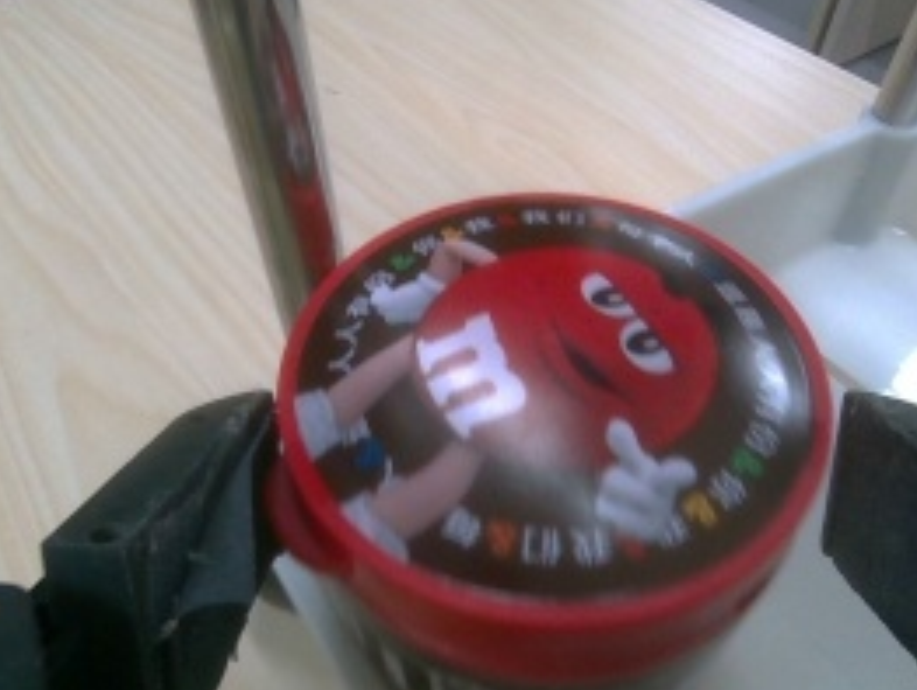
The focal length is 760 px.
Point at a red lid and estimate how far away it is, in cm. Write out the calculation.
Pixel: (554, 408)
Edges: (307, 312), (783, 550)
Size in pixels = √((783 - 307)² + (550 - 312)²) = 532 px
Physical size ≈ 5.8 cm
Depth = focal length · physical size / size in pixels = 760 · 5.8 / 532 = 8.3 cm
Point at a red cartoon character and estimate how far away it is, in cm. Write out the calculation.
Pixel: (554, 355)
Edges: (298, 407), (714, 379)
Size in pixels = √((714 - 298)² + (407 - 379)²) = 417 px
Physical size ≈ 4.6 cm
Depth = focal length · physical size / size in pixels = 760 · 4.6 / 417 = 8.4 cm
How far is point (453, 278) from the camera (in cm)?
9.4
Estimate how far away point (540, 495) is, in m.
0.07
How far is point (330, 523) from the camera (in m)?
0.07
